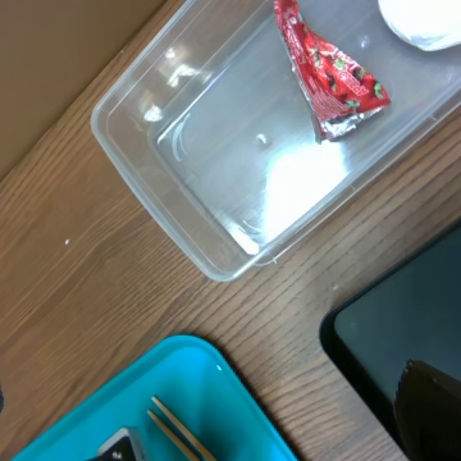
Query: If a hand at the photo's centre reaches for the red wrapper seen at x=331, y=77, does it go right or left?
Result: right
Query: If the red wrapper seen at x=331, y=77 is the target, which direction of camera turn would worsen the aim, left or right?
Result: left
